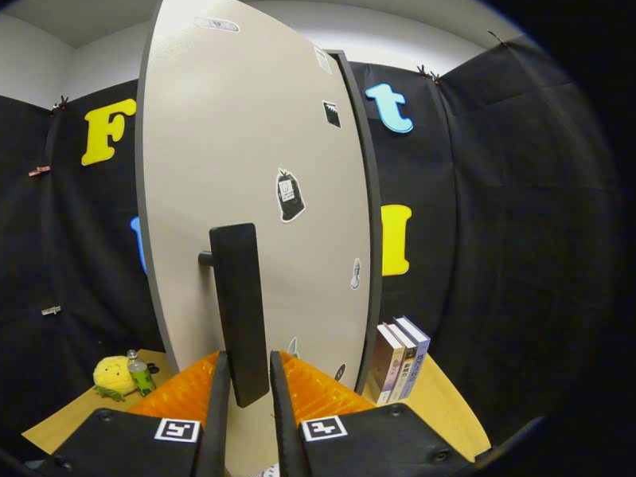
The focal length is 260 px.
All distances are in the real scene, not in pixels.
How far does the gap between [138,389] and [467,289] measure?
1274 millimetres

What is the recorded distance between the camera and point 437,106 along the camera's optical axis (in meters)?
0.963

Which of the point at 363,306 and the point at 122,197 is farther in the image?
the point at 122,197

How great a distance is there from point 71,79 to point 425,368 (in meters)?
2.070

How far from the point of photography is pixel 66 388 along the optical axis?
1.653 feet

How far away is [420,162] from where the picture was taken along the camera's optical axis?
3.184ft

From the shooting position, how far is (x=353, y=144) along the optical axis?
1.214 ft

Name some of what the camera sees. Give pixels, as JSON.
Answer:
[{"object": "wooden table", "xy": [445, 407]}]

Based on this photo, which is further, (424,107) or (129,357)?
(424,107)

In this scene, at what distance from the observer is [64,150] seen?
603 millimetres

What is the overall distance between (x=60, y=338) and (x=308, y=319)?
3.533ft

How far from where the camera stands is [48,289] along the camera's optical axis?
56.7 cm

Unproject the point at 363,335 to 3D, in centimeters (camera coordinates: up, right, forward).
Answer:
(-19.0, 8.7, 42.3)

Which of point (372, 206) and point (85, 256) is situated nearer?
point (372, 206)

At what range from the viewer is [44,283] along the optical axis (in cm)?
54.9

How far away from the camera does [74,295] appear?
642mm

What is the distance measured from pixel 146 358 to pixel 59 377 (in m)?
0.471

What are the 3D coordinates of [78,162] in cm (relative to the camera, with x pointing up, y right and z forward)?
(35.6, -87.6, 63.4)
